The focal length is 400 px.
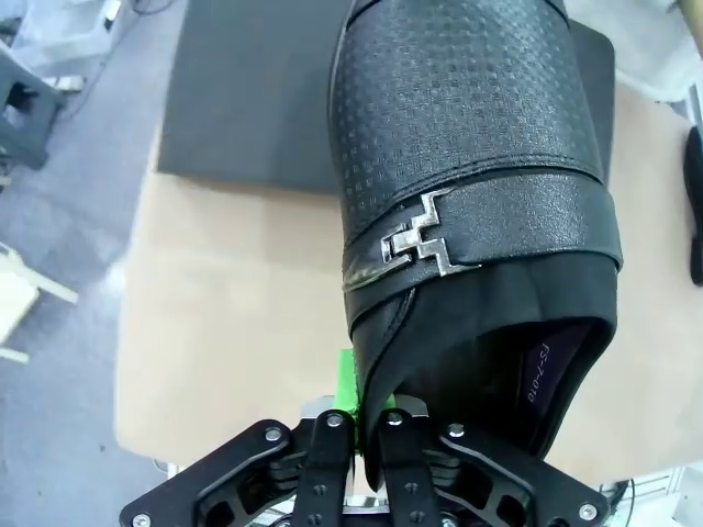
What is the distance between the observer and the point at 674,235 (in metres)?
0.46

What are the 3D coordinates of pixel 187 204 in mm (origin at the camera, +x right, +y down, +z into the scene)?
(-181, -70, 411)

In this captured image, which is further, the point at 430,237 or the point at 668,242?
the point at 668,242

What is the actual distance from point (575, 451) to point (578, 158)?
0.48 m

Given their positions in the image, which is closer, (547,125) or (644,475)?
(547,125)

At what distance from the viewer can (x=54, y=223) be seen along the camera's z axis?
1216 millimetres

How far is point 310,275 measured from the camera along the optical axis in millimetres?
416

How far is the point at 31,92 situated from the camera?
1134 millimetres

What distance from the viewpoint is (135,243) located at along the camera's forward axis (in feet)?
1.32

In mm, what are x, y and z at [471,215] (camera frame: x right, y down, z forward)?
(29, -12, 91)

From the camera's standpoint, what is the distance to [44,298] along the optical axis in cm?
119.2

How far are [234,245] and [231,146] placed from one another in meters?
0.11

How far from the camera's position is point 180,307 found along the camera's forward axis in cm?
40.2

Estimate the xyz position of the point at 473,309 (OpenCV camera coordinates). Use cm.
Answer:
(2.9, 1.0, 9.0)

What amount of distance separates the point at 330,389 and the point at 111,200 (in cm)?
124.3

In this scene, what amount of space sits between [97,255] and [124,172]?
0.31m

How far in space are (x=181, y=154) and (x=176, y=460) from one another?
333 mm

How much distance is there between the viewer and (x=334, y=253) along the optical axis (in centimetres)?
42.0

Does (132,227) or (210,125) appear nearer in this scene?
(210,125)

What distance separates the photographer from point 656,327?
0.44 metres

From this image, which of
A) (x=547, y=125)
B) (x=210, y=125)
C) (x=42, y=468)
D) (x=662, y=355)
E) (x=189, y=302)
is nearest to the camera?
(x=547, y=125)

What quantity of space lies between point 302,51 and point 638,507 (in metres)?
0.98

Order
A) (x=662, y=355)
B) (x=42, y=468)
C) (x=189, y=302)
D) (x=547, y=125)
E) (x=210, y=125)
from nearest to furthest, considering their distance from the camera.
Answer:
(x=547, y=125)
(x=210, y=125)
(x=189, y=302)
(x=662, y=355)
(x=42, y=468)
